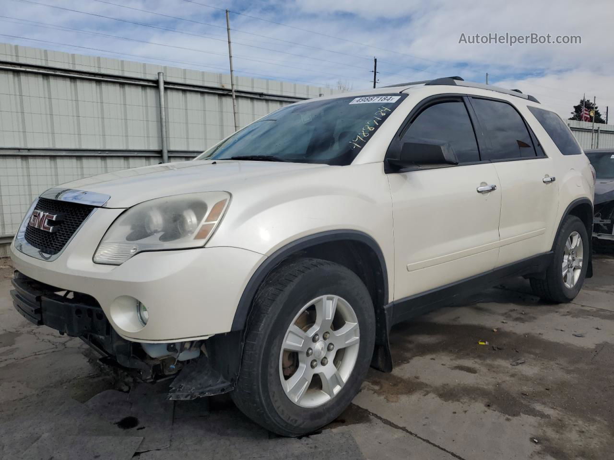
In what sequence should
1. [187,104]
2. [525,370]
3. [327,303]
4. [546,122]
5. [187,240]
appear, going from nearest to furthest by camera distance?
1. [187,240]
2. [327,303]
3. [525,370]
4. [546,122]
5. [187,104]

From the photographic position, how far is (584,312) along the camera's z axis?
4.49 metres

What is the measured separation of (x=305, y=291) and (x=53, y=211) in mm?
1334

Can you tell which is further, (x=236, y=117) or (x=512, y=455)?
(x=236, y=117)

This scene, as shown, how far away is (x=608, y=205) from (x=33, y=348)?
22.2 ft

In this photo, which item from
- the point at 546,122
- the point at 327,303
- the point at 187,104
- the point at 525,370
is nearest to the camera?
the point at 327,303

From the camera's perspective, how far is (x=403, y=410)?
8.87 ft

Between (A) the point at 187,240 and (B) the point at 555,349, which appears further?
(B) the point at 555,349

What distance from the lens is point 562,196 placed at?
420cm

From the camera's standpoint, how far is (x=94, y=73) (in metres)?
7.69

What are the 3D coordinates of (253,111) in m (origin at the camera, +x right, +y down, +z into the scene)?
(-1.08, -2.42, 9.98)

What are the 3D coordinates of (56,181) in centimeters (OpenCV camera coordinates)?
(-385, -75, 752)

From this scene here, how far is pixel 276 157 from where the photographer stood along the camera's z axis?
10.00 feet

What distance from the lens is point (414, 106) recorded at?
10.0 feet

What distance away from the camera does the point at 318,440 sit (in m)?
2.41

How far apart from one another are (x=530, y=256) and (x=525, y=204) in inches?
19.6

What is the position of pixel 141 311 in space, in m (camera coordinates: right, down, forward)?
(-0.68, 0.34, 2.02)

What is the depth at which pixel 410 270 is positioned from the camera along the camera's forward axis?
2.88 m

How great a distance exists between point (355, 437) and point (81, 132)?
6.96m

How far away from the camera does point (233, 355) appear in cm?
213

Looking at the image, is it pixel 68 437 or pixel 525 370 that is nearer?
pixel 68 437

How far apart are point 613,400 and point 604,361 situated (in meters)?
0.64

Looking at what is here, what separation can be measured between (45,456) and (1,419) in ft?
1.87
